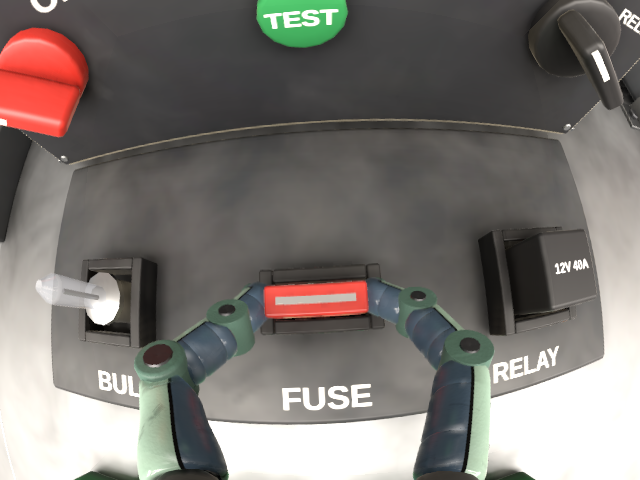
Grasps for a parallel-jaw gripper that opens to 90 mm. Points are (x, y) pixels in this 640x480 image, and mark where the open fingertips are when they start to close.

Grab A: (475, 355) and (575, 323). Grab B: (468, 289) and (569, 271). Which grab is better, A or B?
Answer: B

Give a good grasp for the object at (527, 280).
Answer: [[519, 211], [534, 351]]

